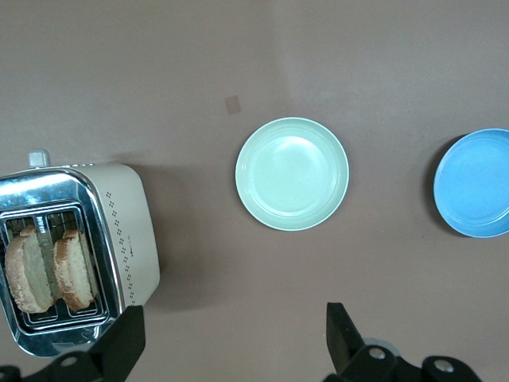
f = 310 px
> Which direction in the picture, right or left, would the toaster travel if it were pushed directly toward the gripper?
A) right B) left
A)
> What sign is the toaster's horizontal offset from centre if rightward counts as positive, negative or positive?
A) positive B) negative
B)
